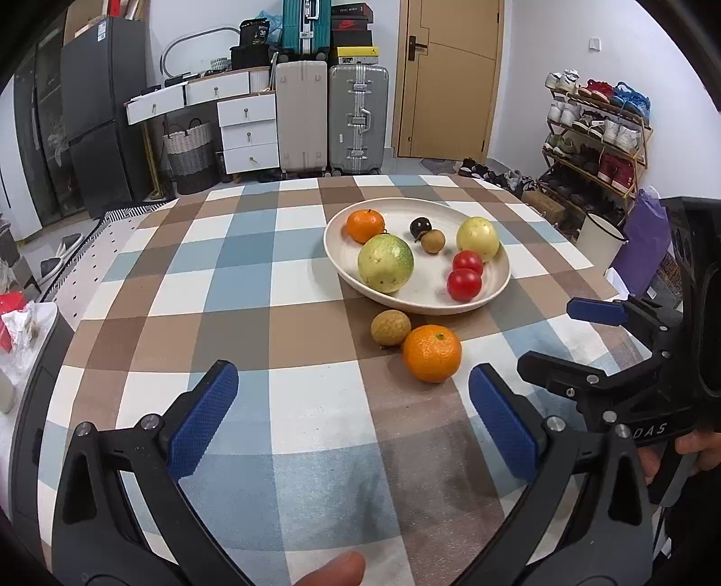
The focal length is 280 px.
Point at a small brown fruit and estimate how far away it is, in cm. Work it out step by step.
Pixel: (391, 328)
Endpoints: (370, 330), (411, 326)
Apparent size = sqrt((411 - 370)^2 + (330 - 326)^2) = 41 px
Actual size: about 3.6 cm
Distance = focal length * actual size / apparent size = 280 * 3.6 / 41 = 24.6 cm
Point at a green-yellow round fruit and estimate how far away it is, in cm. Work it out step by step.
Pixel: (385, 265)
Endpoints: (369, 287), (401, 239)
Apparent size = sqrt((401 - 369)^2 + (287 - 239)^2) = 58 px
Actual size: about 5.6 cm
Distance = focal length * actual size / apparent size = 280 * 5.6 / 58 = 27.0 cm
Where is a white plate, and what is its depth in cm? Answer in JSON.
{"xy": [428, 309], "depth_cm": 24.1}
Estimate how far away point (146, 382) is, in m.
0.20
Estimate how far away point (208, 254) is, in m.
0.34
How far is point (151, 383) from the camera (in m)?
0.20
